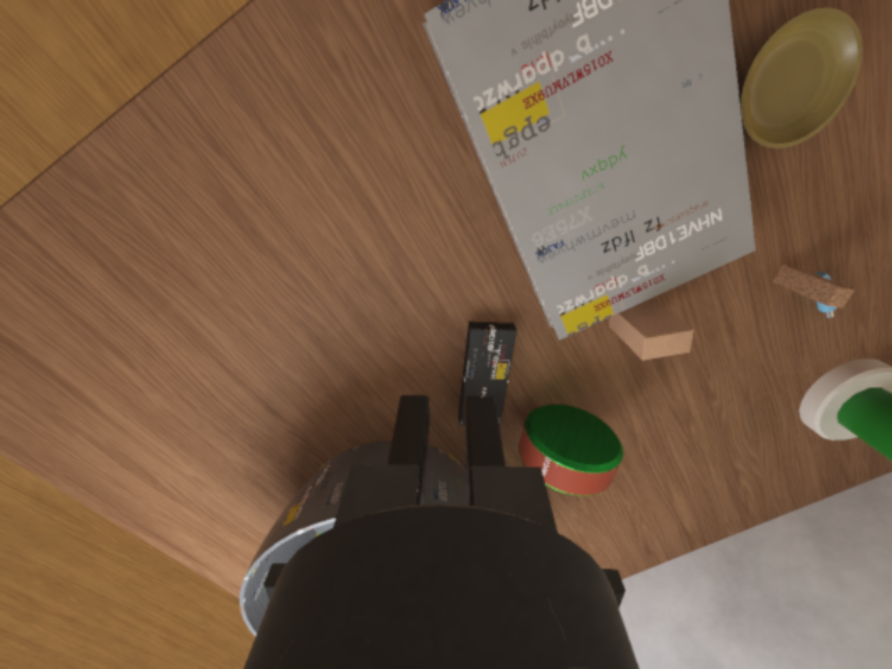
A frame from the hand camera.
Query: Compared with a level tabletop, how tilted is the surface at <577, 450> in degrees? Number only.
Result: 90
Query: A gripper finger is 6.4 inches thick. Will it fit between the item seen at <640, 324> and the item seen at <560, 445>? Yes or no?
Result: No.
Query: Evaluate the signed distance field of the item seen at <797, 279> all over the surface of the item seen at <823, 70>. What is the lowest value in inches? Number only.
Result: 4.0
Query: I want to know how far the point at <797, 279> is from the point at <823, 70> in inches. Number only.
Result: 5.8
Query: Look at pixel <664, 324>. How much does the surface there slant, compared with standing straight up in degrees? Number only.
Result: 0
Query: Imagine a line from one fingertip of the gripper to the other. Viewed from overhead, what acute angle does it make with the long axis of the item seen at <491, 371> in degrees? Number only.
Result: 86
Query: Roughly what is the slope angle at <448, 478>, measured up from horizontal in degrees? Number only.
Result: 74
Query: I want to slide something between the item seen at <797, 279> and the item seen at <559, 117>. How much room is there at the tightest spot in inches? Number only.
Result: 2.1
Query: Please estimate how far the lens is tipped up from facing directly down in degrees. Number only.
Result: 28
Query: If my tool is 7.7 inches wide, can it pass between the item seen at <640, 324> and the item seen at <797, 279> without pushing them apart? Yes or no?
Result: No.
